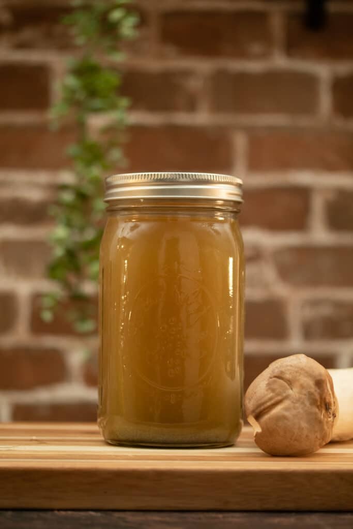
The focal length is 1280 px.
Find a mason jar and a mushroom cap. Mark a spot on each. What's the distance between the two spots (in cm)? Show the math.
Mason jar: at (172, 310), depth: about 80.1 cm
Mushroom cap: at (292, 406), depth: about 78.8 cm
Gap in the image plane: about 9.4 cm
Depth gap = 80.1 - 78.8 = 1.3 cm
Total distance = sqrt(gap in the image plane^2 + depth gap^2) = sqrt(9.4^2 + 1.3^2) = 9.5 cm
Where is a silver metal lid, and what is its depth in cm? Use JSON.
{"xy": [173, 186], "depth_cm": 81.2}
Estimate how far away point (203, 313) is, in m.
0.807
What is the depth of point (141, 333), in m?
0.804
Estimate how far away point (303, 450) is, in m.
0.796
